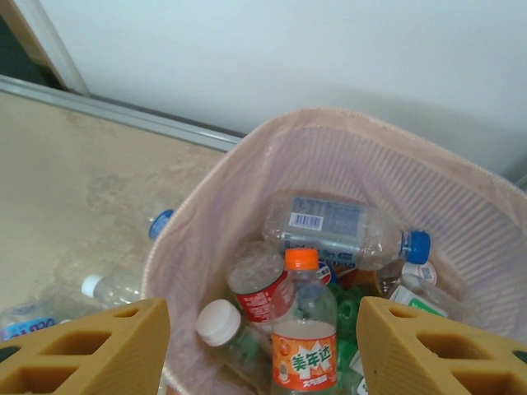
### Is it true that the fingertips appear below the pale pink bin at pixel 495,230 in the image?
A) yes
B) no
A

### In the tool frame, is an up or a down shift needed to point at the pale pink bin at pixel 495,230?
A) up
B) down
B

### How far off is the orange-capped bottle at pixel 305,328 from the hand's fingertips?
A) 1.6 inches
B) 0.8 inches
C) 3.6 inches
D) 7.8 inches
D

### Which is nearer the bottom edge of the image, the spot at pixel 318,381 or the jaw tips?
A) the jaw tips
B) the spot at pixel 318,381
B

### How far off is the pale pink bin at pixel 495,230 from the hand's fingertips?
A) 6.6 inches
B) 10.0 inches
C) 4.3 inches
B

